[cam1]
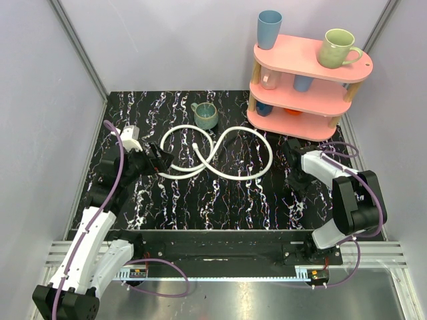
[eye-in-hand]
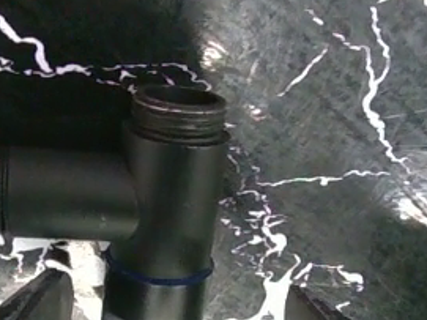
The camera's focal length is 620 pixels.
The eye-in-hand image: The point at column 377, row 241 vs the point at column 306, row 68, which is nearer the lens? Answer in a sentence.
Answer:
The point at column 306, row 68 is closer.
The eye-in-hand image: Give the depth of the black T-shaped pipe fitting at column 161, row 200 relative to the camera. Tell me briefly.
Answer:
About 5.0 inches.
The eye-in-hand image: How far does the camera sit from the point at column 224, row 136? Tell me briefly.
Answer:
About 5.2 inches from the camera.
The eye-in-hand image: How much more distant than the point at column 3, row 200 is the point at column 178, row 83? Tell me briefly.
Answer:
Around 0.9 inches, I think.
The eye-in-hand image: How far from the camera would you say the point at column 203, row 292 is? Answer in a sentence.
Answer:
I'd estimate 5.6 inches.
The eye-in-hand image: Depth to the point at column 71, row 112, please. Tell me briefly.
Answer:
Looks like 5.5 inches.
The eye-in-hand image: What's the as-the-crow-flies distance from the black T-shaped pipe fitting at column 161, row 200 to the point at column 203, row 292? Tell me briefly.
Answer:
About 1.1 inches apart.
